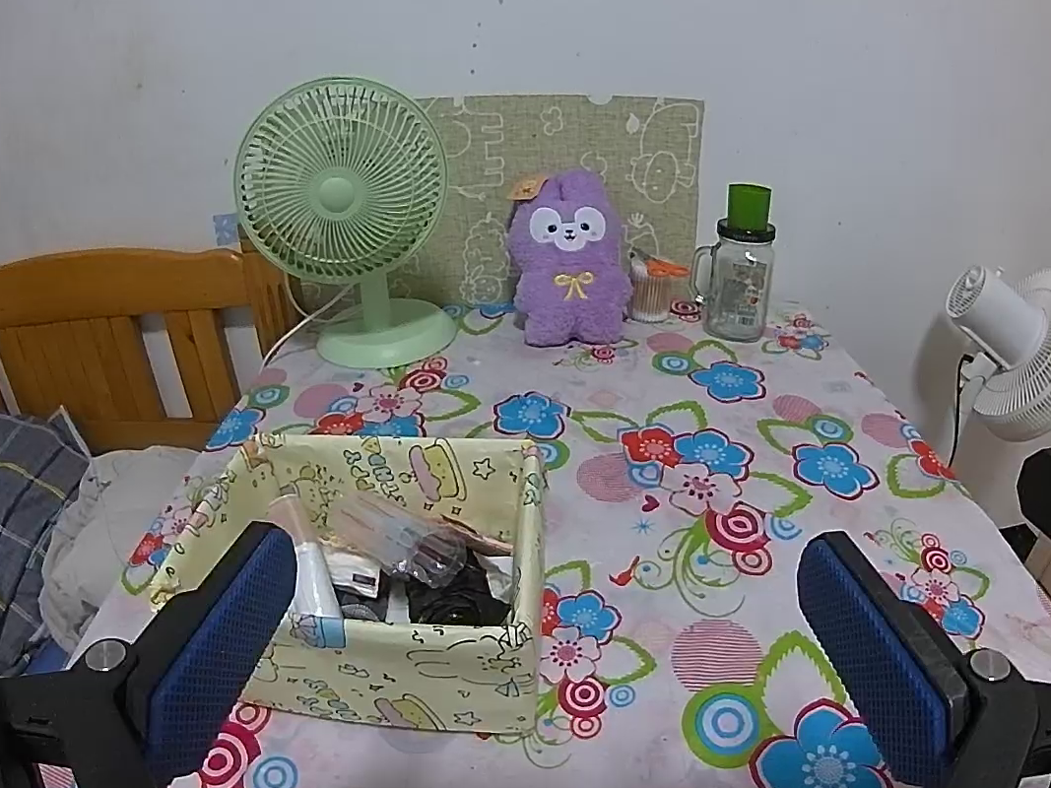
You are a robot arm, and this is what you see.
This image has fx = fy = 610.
To line the mint-green desk fan at pixel column 345, row 219 up vertically with the fluffy purple plush toy at pixel column 568, row 267 in the picture, must the mint-green desk fan at pixel column 345, row 219 slide to the left?
Answer: No.
If the fluffy purple plush toy at pixel column 568, row 267 and the mint-green desk fan at pixel column 345, row 219 swapped places, would the fluffy purple plush toy at pixel column 568, row 267 end up farther left in the picture?
Answer: Yes.
